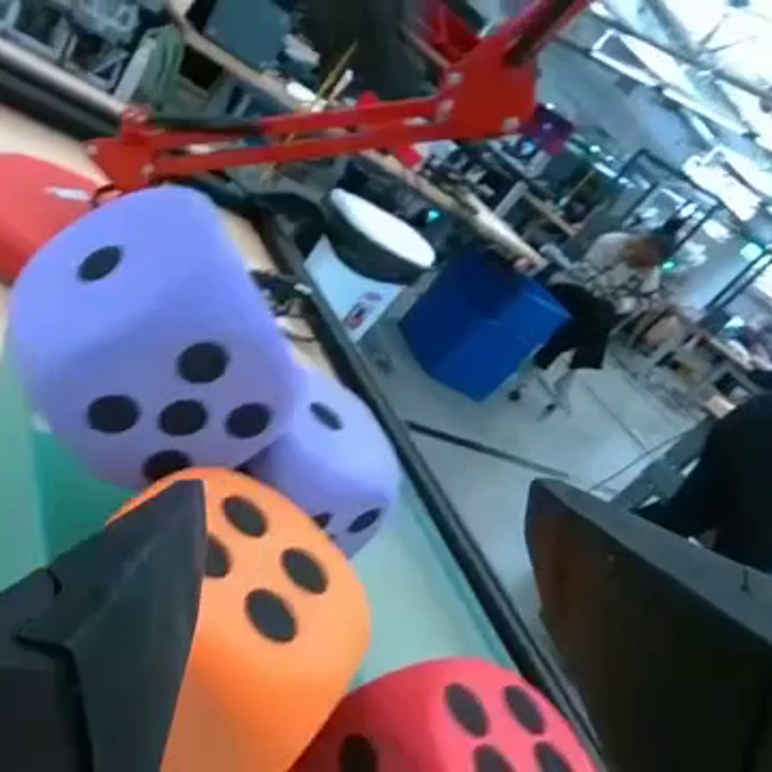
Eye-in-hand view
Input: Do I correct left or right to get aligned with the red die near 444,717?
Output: right
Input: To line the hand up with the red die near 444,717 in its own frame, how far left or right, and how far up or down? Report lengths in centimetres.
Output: 3.1 cm to the right, 10.0 cm down
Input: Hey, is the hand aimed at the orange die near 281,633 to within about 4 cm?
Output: no
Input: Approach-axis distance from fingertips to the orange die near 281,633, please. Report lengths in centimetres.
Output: 5.4 cm
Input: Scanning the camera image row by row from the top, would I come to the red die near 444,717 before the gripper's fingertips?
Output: no
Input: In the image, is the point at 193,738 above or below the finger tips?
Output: below
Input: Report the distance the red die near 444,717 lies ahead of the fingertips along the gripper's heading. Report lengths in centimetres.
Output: 5.5 cm
